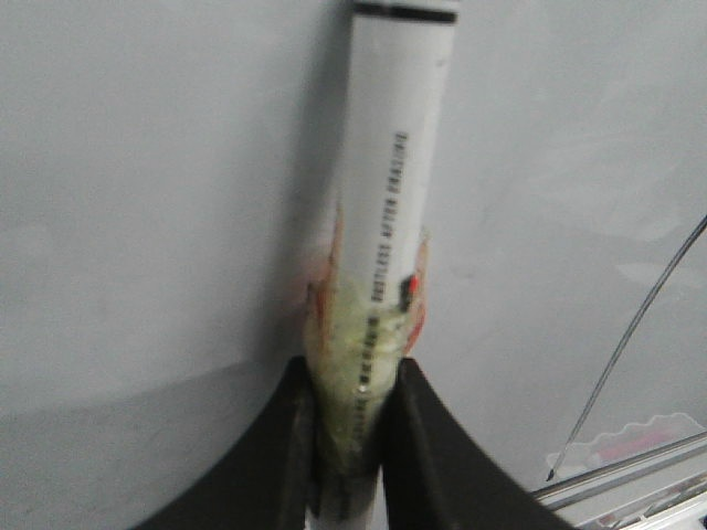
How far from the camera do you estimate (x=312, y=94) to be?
9.1cm

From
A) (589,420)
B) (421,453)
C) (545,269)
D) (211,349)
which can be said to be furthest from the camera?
(589,420)

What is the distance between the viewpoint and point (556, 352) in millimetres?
186

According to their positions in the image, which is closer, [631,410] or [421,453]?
[421,453]

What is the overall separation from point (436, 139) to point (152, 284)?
61mm

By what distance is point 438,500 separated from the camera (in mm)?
67

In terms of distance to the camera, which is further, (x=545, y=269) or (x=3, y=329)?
(x=545, y=269)

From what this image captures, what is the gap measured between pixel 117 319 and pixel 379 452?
0.055 m

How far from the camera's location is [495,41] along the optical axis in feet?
0.332

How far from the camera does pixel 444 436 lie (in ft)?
0.274

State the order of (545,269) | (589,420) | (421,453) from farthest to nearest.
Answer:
1. (589,420)
2. (545,269)
3. (421,453)

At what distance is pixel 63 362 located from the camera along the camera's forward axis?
0.103 m

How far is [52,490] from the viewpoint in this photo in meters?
0.122

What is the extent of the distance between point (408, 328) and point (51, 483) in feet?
0.288

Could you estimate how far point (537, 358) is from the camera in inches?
7.18

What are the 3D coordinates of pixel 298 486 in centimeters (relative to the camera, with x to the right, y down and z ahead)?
(-0.7, 3.2, 7.1)

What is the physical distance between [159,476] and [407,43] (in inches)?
4.61

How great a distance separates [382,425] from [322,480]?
1.6 centimetres

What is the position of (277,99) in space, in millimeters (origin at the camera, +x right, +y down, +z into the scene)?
(-13, -23, 89)

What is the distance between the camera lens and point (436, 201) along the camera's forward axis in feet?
0.391

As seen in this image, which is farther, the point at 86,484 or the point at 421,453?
the point at 86,484

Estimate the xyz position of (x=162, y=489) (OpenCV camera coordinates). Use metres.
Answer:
(-0.048, 0.062, 0.139)

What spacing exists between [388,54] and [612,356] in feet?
0.568
